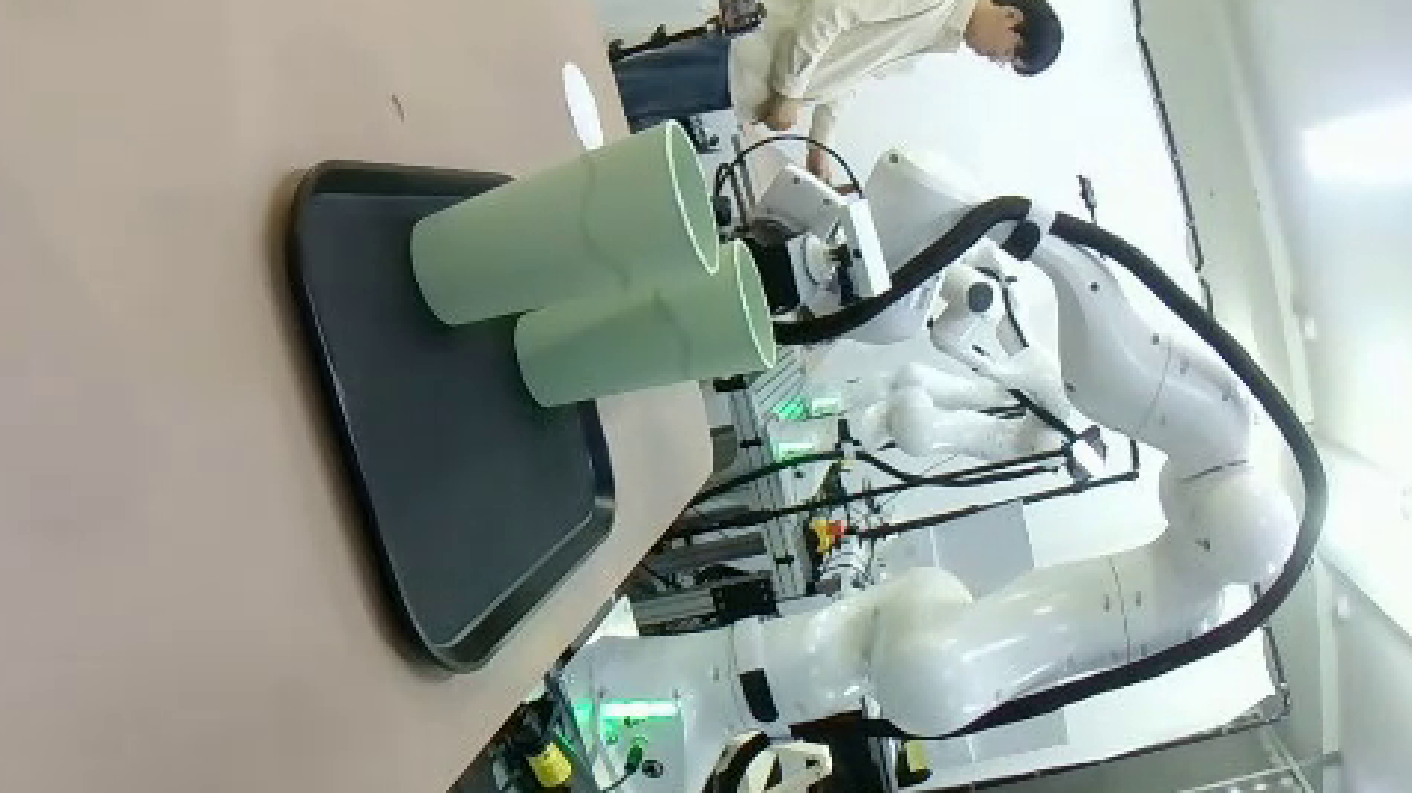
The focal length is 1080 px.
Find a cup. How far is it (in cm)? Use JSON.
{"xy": [610, 221], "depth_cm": 52.2}
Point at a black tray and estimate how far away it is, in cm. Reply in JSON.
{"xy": [486, 488], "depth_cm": 62.6}
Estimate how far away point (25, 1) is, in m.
0.306
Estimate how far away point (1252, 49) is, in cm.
315.9
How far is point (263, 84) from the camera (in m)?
0.461
